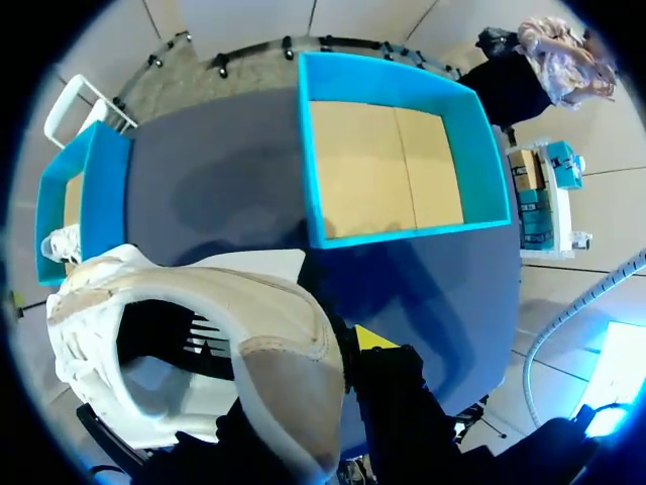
Where along the depth axis is the spot at pixel (318,90), counting from the camera?
=> The depth is 318 mm.
Is it the spot at pixel (446,217) or the spot at pixel (311,232) that's closer to the camera?
=> The spot at pixel (311,232) is the nearer one.
Taking depth into account, what's the distance between the spot at pixel (311,232) and the spot at pixel (381,112)?
=> It comes to 309 mm.
